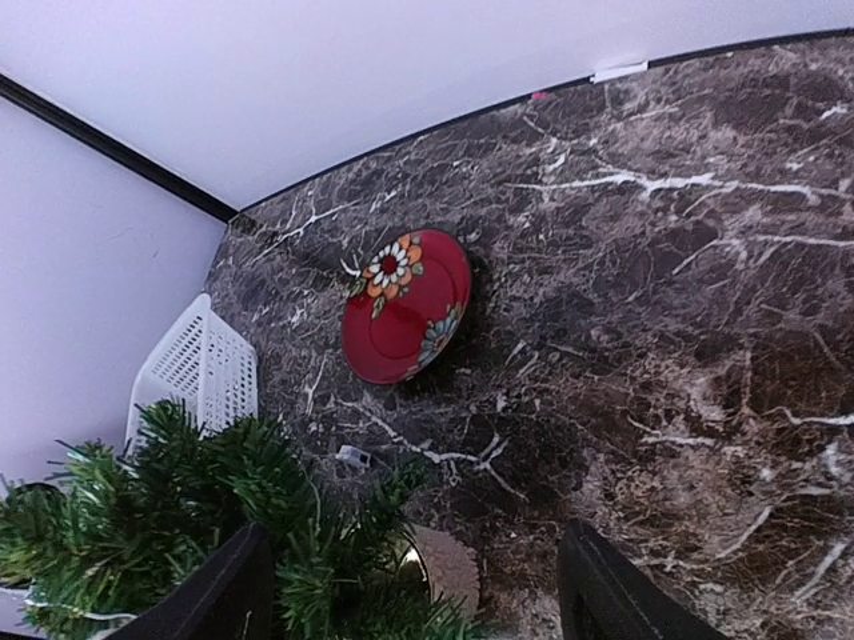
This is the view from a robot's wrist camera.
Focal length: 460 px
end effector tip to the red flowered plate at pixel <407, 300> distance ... 0.351 m
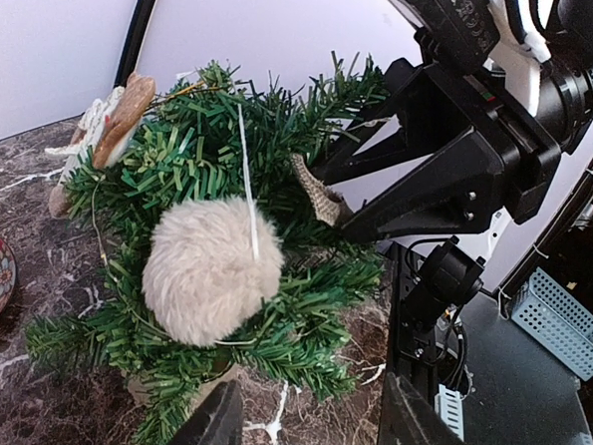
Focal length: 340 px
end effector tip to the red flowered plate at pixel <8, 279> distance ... 0.339 m
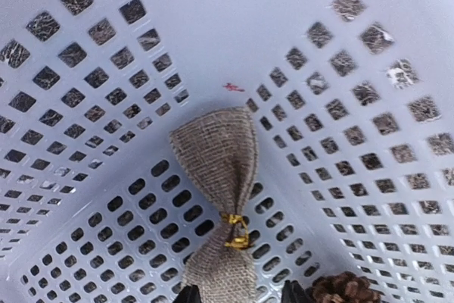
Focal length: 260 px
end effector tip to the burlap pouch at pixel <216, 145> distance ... 0.067 m
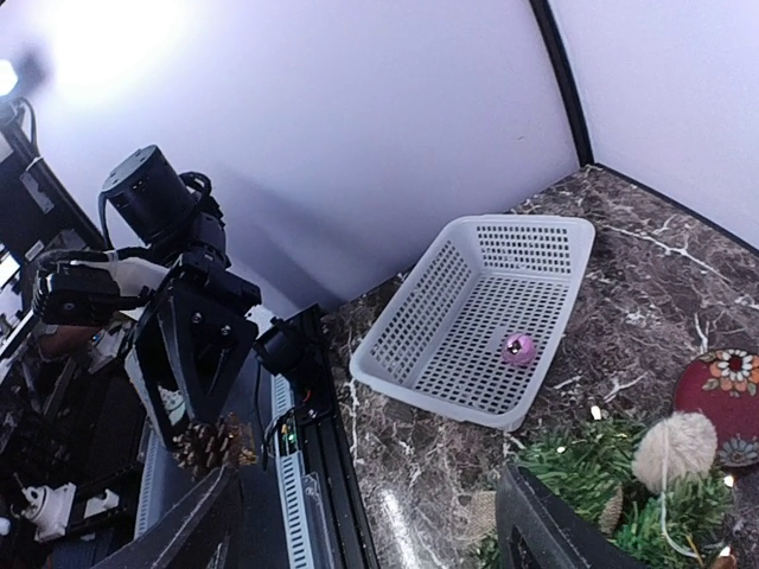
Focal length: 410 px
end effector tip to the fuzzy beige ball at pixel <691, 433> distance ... 0.208 m
